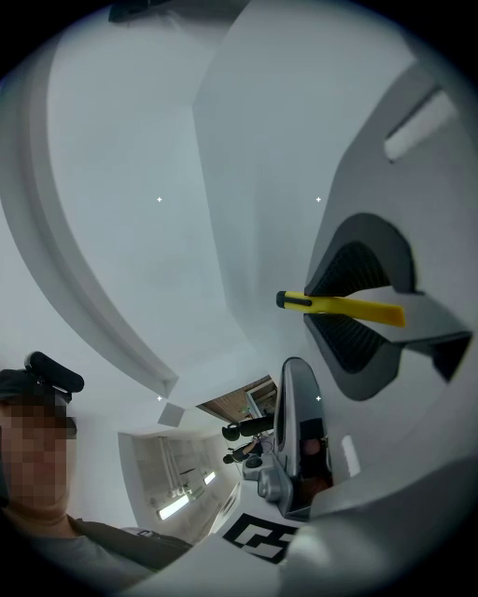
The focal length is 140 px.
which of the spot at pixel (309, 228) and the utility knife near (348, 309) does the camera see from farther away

The spot at pixel (309, 228)

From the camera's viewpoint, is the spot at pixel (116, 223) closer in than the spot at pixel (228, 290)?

Yes

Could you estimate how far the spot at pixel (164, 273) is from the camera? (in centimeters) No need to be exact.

Approx. 60 cm

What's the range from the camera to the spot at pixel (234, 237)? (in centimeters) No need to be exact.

Approx. 42 cm

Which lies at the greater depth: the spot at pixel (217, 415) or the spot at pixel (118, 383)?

The spot at pixel (217, 415)

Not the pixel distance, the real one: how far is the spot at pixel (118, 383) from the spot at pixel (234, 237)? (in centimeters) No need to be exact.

Approx. 107 cm

